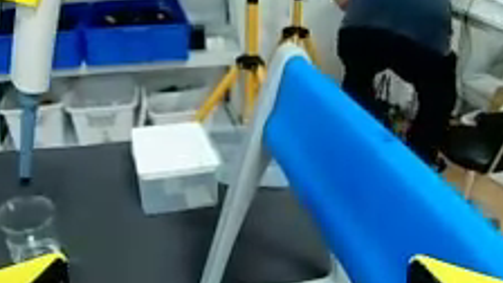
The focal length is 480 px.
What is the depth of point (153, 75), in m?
2.285
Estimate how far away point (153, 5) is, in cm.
226.6
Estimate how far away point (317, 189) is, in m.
0.262
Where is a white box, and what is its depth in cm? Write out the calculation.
Location: (174, 156)
Edge pixels: (137, 172), (219, 160)
Apparent span = √((219 - 137)² + (172 - 160)²) = 83 px
Real span ≈ 10.5 cm
Distance = focal length · real span / apparent span = 480 · 10.5 / 83 = 60.7 cm
